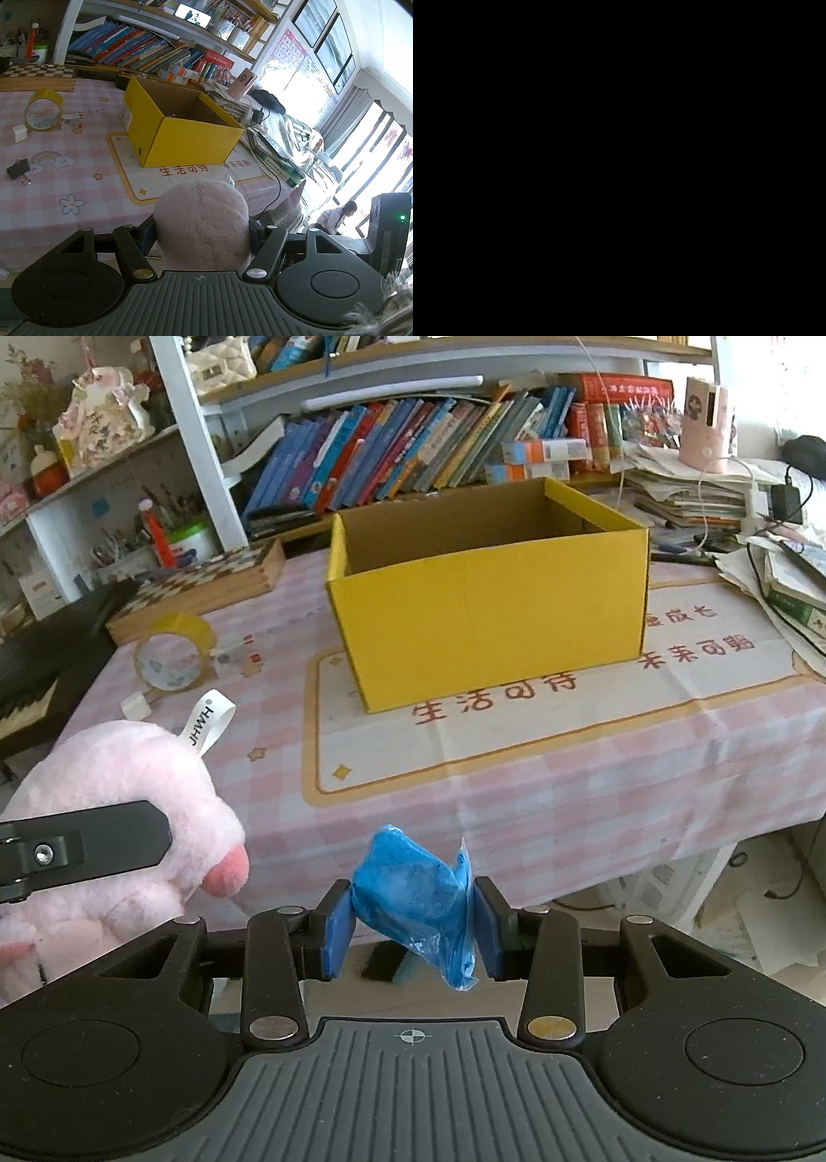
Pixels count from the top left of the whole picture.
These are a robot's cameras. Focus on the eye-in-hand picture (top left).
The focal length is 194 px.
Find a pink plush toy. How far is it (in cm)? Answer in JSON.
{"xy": [202, 225], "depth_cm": 10.8}
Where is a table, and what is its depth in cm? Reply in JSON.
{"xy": [77, 186], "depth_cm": 26.7}
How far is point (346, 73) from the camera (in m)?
2.157
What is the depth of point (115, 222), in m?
0.271
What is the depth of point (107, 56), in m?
0.622
